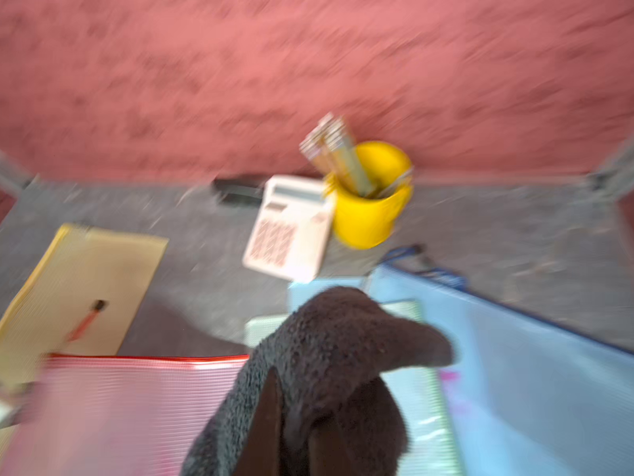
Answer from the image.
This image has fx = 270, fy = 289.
Q1. Could you estimate how far point (x=487, y=458) is from the camera? Round it.
A1. Around 12 inches

Q2. Distance, point (x=501, y=389) to point (x=160, y=315)? Round it.
A2. Around 19 inches

Q3. What distance separates point (x=415, y=27) from the camera? Round it.
A3. Around 12 inches

Q4. Point (x=501, y=389) is how far from the camera? Round it.
A4. Around 13 inches

Q5. What is the depth value of point (x=160, y=315)? Round it.
A5. Around 16 inches

Q6. Of the two, point (x=432, y=146) and point (x=497, y=369), which one is farther back?
A6. Point (x=432, y=146)

